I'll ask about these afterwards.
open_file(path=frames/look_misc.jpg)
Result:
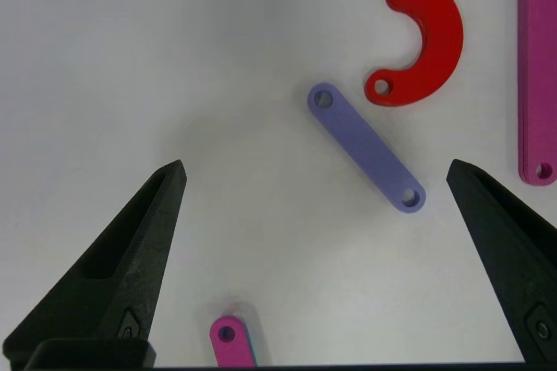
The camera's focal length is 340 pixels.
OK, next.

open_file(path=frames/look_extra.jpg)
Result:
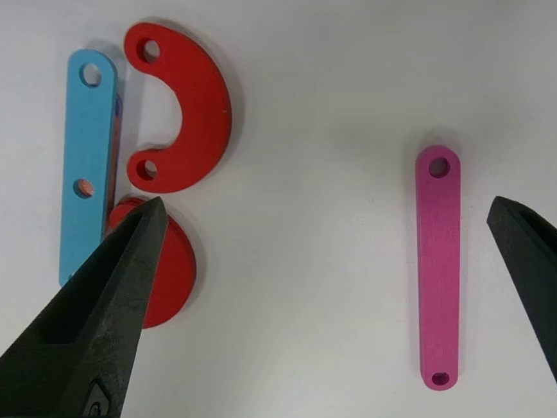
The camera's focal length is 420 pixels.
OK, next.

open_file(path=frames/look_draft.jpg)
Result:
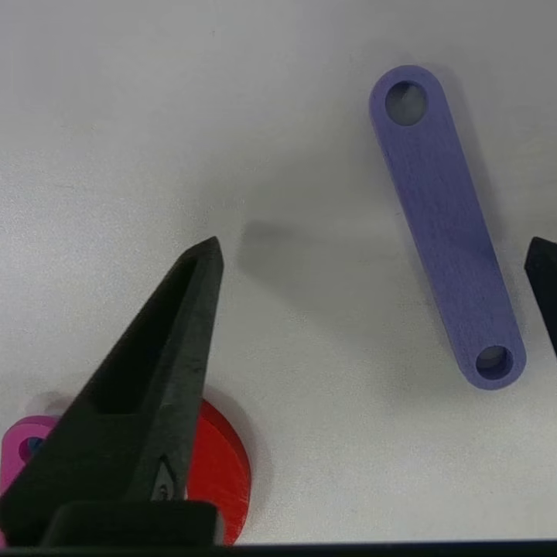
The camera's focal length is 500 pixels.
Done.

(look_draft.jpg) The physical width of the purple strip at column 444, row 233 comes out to 18 millimetres.
